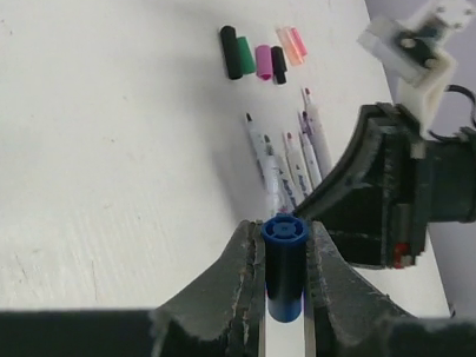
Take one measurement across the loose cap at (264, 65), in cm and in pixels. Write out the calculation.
Real size ≈ 3.2 cm
Edges: (262, 45), (266, 79)
Size in pixels = √((266 - 262)² + (79 - 45)²) = 34 px
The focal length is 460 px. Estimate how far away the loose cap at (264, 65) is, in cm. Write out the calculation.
Distance = focal length · real size / size in pixels = 460 · 3.2 / 34 = 43.3 cm
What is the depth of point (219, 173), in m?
0.331
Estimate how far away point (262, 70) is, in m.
0.406
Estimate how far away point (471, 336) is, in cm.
3.3
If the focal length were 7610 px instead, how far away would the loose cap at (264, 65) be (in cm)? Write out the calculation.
Distance = focal length · real size / size in pixels = 7610 · 3.2 / 34 = 716.2 cm
